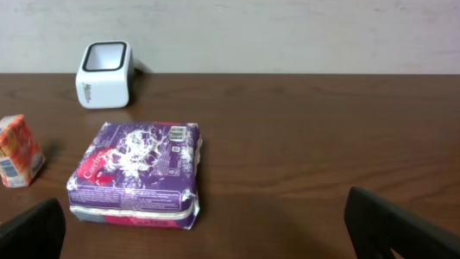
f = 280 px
Q1. If the orange box near (9,143) swapped spots with whatever lies at the centre of the frame, would the orange box near (9,143) head right or left?
A1. Right

Q2. When packing items in order from the camera's right side to its left side, would the gripper be packed before the white scanner?
A2. Yes

Q3. Swinging the camera to the left, is the white scanner lost from view earlier or later than the middle of the current shot?
A3. Later

